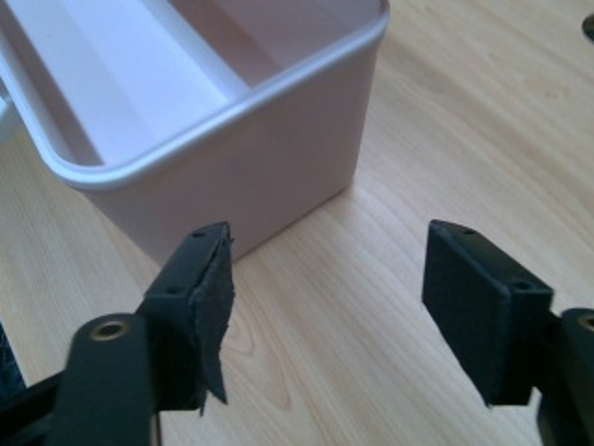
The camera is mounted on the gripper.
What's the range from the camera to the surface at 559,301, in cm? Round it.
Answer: Depth: 25 cm.
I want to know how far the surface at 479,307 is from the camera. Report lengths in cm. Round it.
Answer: Approximately 8 cm.
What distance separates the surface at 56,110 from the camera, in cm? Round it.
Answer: That's 19 cm.
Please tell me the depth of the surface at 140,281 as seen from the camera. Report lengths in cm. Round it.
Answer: The camera is 26 cm from the surface at 140,281.
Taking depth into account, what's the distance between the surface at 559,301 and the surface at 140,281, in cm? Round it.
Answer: That's roughly 26 cm.
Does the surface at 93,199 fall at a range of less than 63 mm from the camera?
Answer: No.
